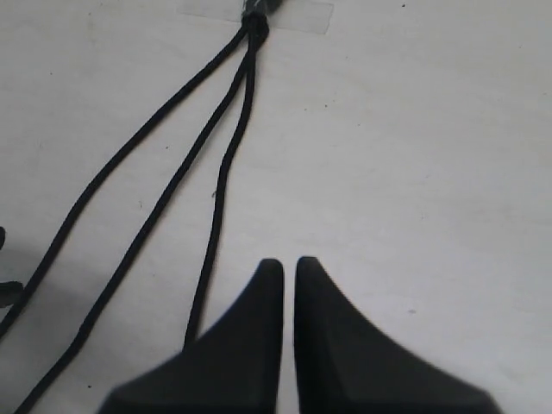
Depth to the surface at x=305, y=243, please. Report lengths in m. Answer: About 0.295 meters.
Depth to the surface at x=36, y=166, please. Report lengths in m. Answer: About 0.364 meters.
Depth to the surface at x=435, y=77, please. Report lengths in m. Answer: About 0.321 meters.
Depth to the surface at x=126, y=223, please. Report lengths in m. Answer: About 0.328 meters.
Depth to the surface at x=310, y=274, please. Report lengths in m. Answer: About 0.103 meters.
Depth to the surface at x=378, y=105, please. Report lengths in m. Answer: About 0.322 meters.
